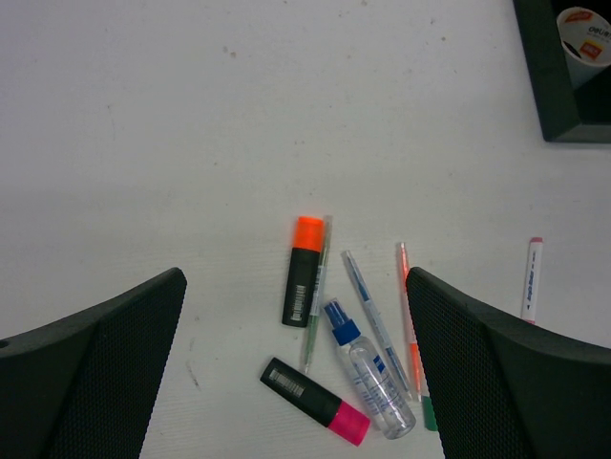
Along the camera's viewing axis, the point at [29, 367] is 69 mm out.
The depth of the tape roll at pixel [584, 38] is 463 mm.
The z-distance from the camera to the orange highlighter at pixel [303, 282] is 344 mm.
